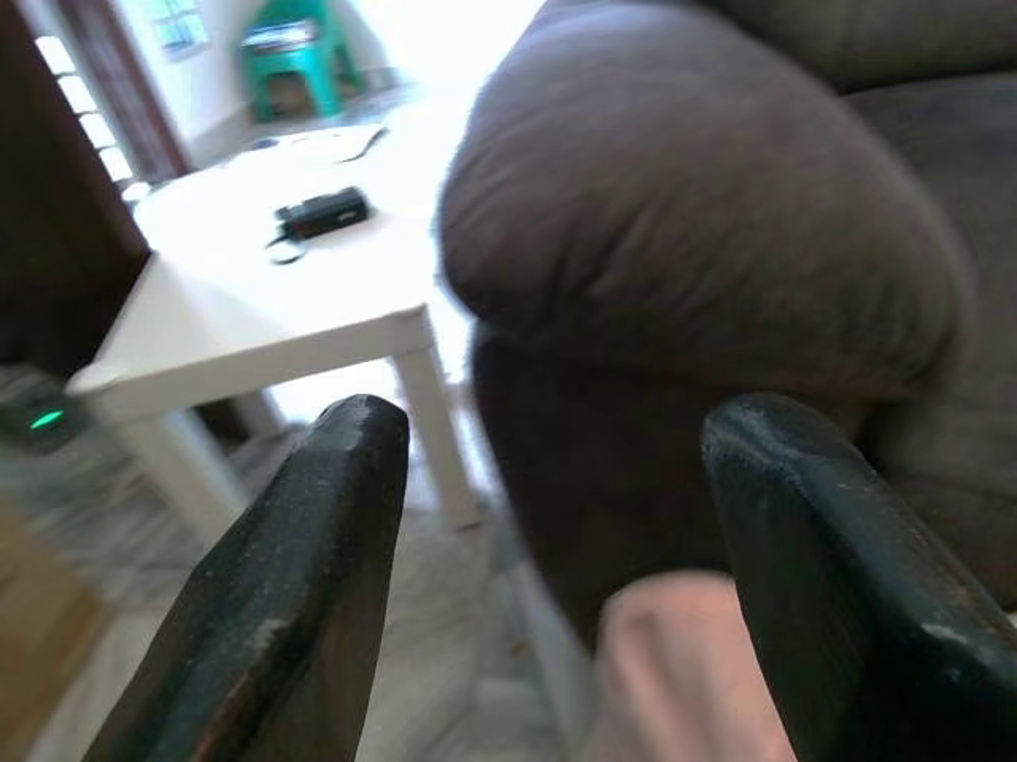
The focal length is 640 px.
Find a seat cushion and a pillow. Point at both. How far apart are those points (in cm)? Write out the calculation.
Seat cushion: pixel (944, 448), depth ≈ 33.3 cm
Pillow: pixel (665, 202), depth ≈ 25.3 cm
Gap in the image plane ≈ 19.8 cm
Depth gap = 33.3 - 25.3 = 8.0 cm
Straight-line distance = √(gap in the image plane² + depth gap²) = √(19.8² + 8.0²) = 21.4 cm
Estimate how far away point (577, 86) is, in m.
0.305
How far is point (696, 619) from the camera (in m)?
0.355
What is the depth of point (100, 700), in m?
0.770
